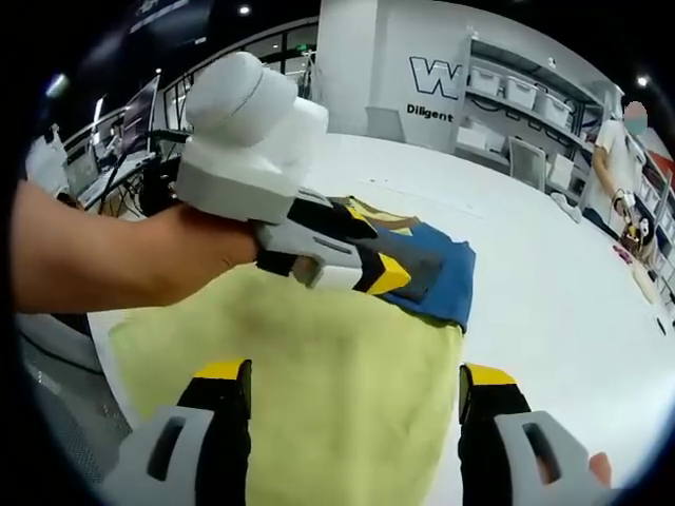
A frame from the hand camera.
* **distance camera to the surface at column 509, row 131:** 1622 millimetres.
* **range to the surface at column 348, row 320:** 207 millimetres.
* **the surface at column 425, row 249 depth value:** 286 millimetres.
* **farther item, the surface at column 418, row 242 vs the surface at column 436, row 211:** The surface at column 436, row 211.
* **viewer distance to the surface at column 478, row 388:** 74 millimetres.
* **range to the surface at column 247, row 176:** 80 millimetres.
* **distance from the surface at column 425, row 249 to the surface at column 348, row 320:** 149 millimetres.
